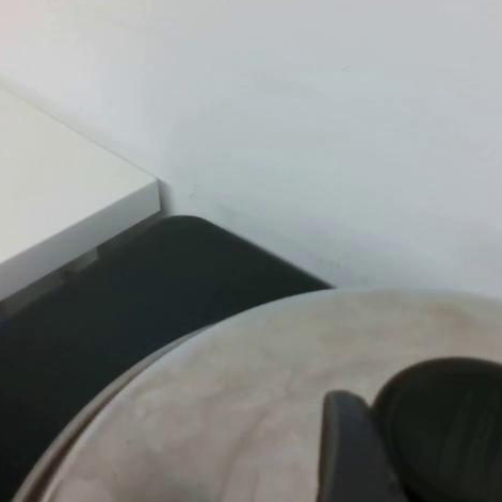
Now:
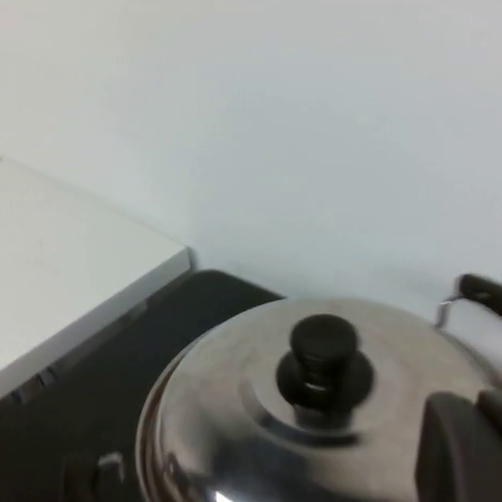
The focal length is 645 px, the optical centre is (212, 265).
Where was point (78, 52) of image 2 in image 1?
out of view
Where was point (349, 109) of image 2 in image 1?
out of view
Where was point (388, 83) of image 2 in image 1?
out of view
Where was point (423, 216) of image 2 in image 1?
out of view
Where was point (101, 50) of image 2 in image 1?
out of view
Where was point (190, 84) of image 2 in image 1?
out of view
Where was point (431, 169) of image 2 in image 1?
out of view
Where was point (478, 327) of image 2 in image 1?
out of view
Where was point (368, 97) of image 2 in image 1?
out of view
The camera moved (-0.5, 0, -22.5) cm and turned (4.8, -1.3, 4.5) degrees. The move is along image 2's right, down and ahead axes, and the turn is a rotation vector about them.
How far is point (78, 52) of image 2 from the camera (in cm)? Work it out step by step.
In image 1: out of view, so can't triangulate
Depth ≈ 72.5 cm
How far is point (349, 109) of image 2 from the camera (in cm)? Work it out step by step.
In image 1: out of view, so can't triangulate
Depth ≈ 52.7 cm
